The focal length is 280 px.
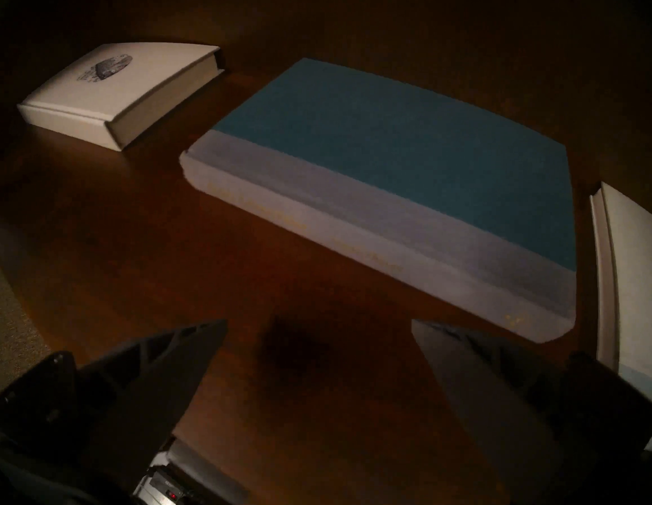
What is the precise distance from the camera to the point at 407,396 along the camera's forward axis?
0.414ft

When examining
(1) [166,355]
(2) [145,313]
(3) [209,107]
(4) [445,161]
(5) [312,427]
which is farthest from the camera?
(3) [209,107]

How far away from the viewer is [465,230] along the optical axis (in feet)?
0.458

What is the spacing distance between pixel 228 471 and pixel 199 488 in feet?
0.072

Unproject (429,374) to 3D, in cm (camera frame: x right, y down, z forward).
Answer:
(5.1, 6.1, 13.1)

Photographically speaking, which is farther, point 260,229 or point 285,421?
point 260,229

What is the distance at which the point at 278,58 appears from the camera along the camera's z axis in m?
0.254

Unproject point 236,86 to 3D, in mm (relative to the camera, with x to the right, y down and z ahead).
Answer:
(-95, -176, 272)

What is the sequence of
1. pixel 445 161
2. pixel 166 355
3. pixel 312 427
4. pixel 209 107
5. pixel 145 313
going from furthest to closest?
pixel 209 107 > pixel 445 161 > pixel 145 313 > pixel 312 427 > pixel 166 355

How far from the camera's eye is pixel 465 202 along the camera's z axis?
15.0 cm

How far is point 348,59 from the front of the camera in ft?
0.742

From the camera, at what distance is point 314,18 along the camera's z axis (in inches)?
8.17

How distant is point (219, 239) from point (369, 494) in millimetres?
157

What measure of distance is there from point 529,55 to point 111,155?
13.48 inches

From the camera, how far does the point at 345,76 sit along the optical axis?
0.222 meters

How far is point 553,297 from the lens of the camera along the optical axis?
12.0 cm

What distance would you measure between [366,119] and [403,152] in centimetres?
4.0

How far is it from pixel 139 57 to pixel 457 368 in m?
0.405

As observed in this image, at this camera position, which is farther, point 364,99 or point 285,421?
point 364,99

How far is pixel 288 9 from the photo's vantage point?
210 mm

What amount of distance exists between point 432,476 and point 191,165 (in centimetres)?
21.7

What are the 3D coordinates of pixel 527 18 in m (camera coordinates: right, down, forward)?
(0.135, -0.155, 0.138)

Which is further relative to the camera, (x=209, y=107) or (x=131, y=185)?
(x=209, y=107)
